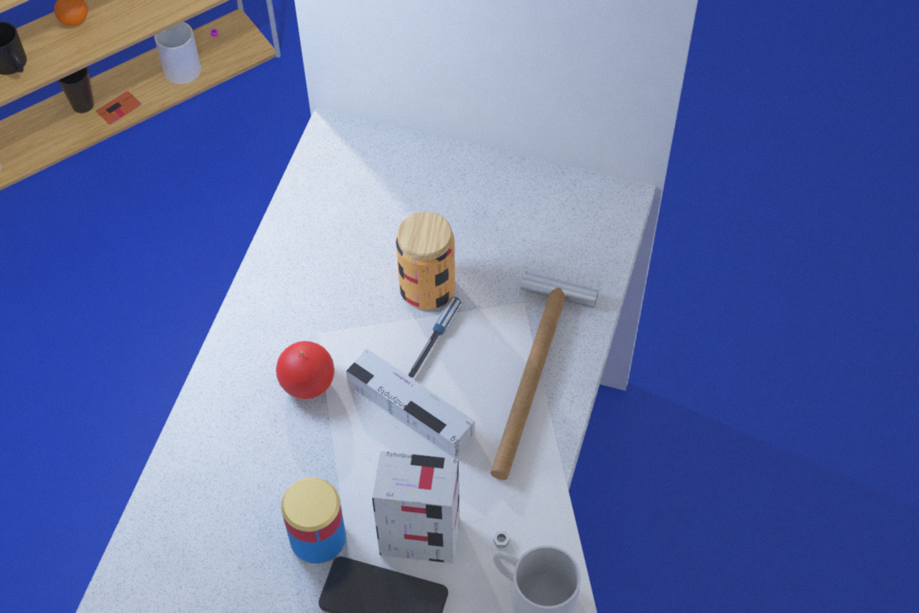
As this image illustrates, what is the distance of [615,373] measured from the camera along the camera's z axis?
8.768 feet

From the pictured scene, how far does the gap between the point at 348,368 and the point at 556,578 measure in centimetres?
40.6

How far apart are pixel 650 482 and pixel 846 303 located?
0.569 m

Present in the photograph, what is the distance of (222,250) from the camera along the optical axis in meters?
2.899

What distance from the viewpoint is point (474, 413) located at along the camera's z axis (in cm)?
197.2

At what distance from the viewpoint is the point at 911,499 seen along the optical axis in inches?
101.73

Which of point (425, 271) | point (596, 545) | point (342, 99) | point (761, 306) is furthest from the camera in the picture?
point (761, 306)

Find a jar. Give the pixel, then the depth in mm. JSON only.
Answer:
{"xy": [426, 260], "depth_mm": 1962}

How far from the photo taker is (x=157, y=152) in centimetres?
304.0

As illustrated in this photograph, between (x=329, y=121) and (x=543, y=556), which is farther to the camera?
(x=329, y=121)

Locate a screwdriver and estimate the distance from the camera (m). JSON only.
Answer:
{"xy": [438, 331], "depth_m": 2.029}

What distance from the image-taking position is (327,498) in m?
1.782

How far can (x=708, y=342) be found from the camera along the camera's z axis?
2.771 metres

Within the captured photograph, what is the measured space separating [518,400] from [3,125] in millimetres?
1628

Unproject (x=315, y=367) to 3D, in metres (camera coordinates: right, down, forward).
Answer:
(-0.196, 0.083, 1.934)

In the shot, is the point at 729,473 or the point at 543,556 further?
the point at 729,473

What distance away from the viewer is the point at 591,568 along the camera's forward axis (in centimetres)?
251.5

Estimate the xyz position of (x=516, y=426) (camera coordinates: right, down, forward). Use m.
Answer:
(0.077, 0.163, 1.932)

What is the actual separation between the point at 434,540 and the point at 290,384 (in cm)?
30.9
